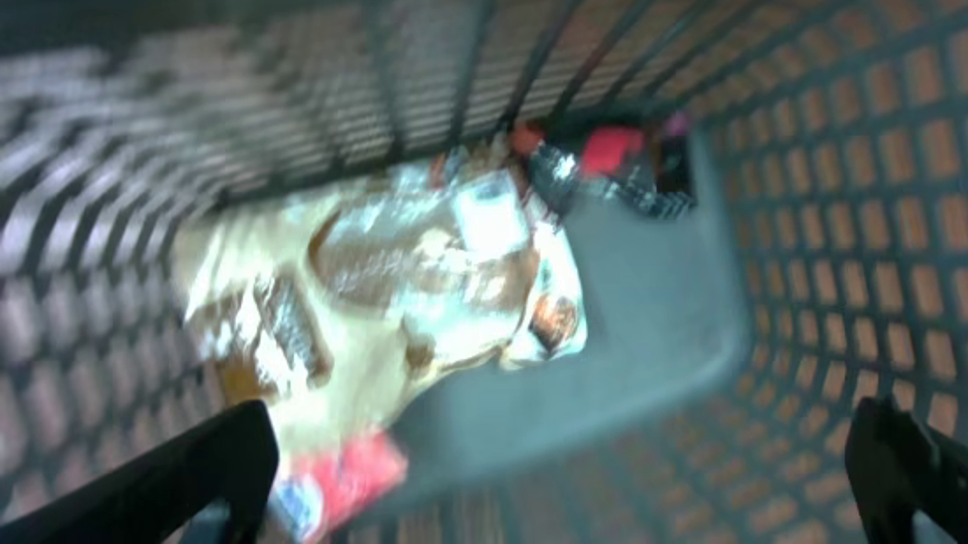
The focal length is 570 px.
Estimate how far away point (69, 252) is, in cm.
24.2
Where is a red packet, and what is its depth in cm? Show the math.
Location: (338, 481)
Endpoints: (317, 454), (358, 511)
Span in the image = sqrt((358 - 317)^2 + (511 - 454)^2) = 70 px
Actual span: about 4.4 cm
Depth = focal length * actual span / span in the image = 570 * 4.4 / 70 = 35.8 cm
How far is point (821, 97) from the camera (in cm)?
31.2
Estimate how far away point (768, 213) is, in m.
0.380
